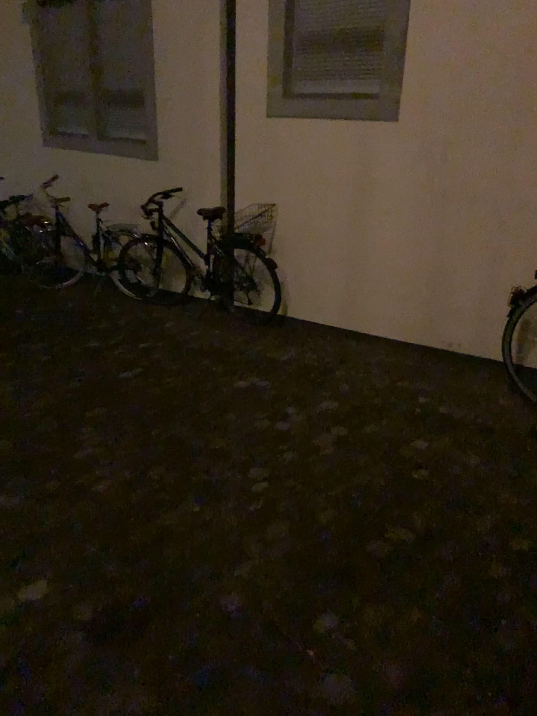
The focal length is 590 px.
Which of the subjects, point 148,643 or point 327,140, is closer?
point 148,643

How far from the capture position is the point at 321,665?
164 centimetres

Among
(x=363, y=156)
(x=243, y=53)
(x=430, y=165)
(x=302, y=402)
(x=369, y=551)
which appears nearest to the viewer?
(x=369, y=551)

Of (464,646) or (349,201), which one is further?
(349,201)

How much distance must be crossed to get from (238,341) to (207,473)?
1.86 m

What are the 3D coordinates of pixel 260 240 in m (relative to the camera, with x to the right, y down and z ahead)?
(-0.06, -0.87, 4.67)

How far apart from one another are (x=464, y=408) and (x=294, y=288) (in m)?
1.84

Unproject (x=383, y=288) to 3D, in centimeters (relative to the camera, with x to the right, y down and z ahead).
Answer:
(80, -43, 406)

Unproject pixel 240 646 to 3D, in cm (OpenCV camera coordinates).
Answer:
(-8, 85, 170)

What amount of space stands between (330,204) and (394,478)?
226cm

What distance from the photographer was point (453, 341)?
12.5 feet

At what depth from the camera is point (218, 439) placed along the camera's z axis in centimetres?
295

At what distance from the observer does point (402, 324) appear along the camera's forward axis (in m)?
4.04

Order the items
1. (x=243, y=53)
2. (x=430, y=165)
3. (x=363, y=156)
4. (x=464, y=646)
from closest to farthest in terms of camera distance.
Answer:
(x=464, y=646) < (x=430, y=165) < (x=363, y=156) < (x=243, y=53)

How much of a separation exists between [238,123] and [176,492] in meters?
3.14

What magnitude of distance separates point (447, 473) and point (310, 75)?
2871mm

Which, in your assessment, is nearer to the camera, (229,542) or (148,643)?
(148,643)

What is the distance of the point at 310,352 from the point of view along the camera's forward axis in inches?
161

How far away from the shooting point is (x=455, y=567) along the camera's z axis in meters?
2.01

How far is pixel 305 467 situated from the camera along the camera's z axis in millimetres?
2678

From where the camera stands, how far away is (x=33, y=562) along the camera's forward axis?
2090 mm

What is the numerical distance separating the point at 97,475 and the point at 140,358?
1556 mm

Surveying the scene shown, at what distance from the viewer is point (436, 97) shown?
11.3ft
